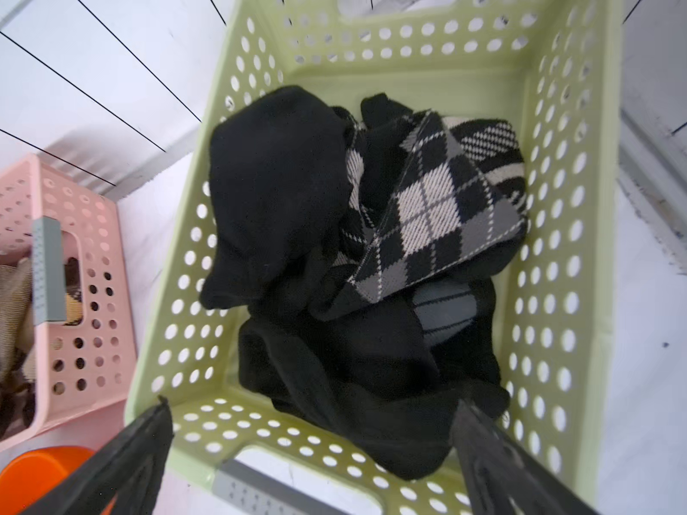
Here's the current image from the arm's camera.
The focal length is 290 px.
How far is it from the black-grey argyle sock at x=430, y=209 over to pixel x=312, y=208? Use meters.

0.067 meters

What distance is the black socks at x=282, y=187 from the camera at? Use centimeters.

15.7 centimeters

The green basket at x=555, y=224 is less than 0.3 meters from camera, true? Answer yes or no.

Yes

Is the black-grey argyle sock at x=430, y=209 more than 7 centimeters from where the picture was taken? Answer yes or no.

Yes

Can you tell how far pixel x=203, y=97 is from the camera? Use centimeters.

27.5 centimeters

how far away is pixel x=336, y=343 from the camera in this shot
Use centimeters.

16.9 centimeters

